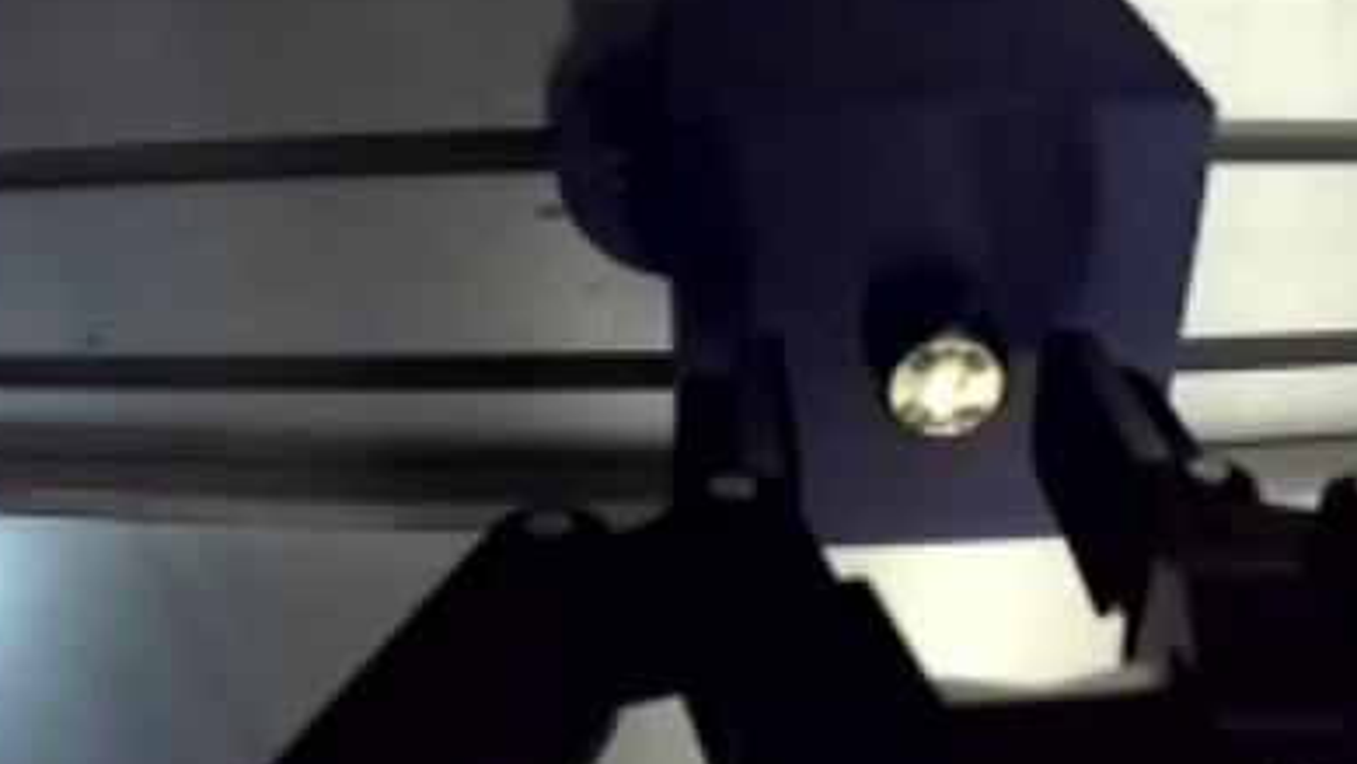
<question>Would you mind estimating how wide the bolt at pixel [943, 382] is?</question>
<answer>1.5cm</answer>
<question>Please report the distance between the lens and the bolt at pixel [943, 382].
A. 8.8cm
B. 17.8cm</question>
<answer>B</answer>
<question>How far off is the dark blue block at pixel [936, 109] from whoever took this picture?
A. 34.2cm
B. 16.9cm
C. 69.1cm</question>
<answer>B</answer>
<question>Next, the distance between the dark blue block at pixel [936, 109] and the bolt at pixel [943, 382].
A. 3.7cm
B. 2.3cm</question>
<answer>A</answer>
